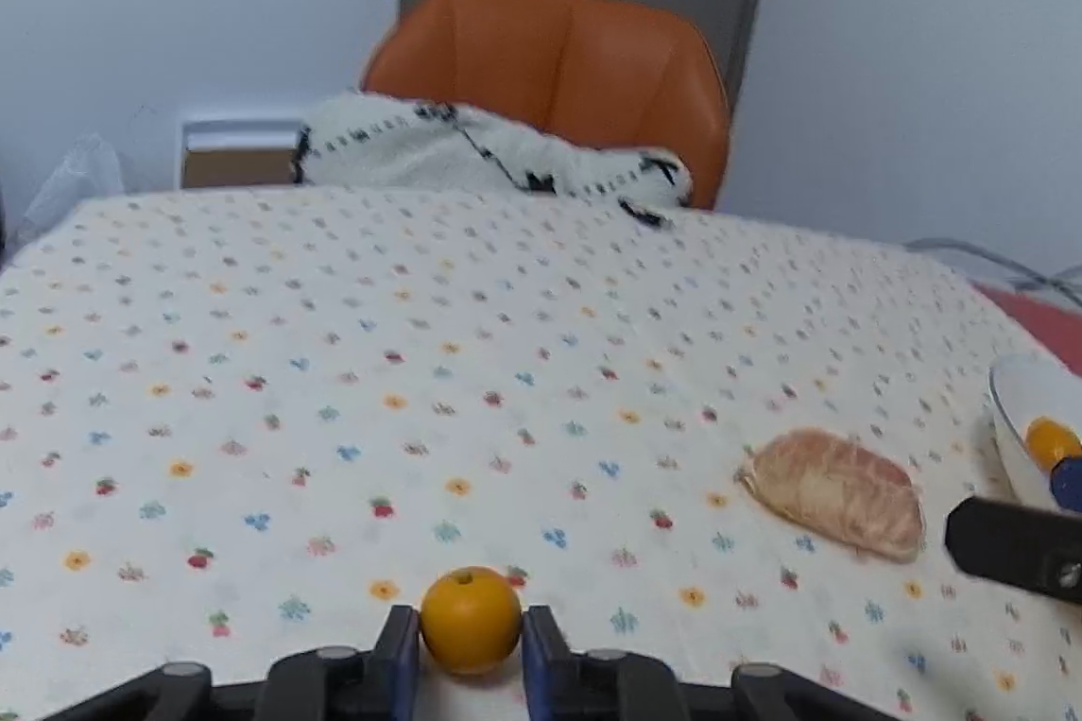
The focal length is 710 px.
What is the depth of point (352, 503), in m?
0.21
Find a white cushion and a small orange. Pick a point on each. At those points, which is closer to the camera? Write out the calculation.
White cushion: at (483, 152), depth: about 77.0 cm
Small orange: at (471, 617), depth: about 14.9 cm
Comparison: 14.9 < 77.0
Closer: small orange
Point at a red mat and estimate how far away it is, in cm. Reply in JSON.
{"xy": [1069, 327], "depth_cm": 50.1}
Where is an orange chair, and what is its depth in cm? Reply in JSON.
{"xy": [558, 72], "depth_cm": 84.4}
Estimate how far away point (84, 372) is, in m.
0.25
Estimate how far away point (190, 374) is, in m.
0.26
